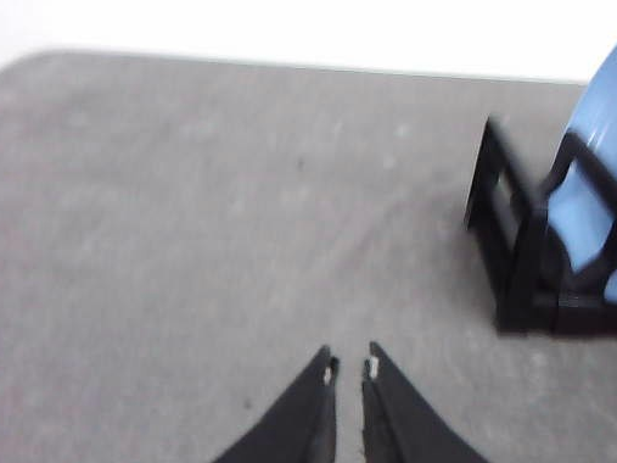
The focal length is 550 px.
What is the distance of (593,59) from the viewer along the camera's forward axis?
2.230ft

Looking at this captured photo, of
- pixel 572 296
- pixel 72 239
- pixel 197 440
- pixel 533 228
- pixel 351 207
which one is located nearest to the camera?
pixel 197 440

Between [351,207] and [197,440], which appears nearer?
[197,440]

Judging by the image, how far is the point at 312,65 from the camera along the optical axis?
716 millimetres

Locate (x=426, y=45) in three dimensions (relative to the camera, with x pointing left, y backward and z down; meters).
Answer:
(-0.149, -0.690, -0.235)

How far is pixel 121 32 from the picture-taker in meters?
0.718

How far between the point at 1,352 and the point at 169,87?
1.346 ft

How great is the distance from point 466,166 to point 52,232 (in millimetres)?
328

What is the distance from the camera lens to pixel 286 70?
2.308 feet

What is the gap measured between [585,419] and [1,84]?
0.641 m

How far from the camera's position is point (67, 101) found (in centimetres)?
58.6

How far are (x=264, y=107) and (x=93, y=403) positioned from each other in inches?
15.42

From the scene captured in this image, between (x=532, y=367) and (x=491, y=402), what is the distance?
0.036m

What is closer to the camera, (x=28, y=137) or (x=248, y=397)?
(x=248, y=397)

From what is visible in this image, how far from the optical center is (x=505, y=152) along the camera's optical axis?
0.313 m

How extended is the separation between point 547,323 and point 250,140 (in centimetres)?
31.5

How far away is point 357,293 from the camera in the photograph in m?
0.329

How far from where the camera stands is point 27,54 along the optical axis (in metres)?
0.735

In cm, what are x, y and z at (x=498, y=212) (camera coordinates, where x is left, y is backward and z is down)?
(-11.7, -33.4, -1.2)

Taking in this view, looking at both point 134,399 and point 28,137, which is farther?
point 28,137

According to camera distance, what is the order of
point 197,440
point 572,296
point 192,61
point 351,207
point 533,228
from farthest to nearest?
point 192,61
point 351,207
point 572,296
point 533,228
point 197,440

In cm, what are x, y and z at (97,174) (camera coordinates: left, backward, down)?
(16.5, -45.0, -4.5)

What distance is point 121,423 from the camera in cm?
25.2
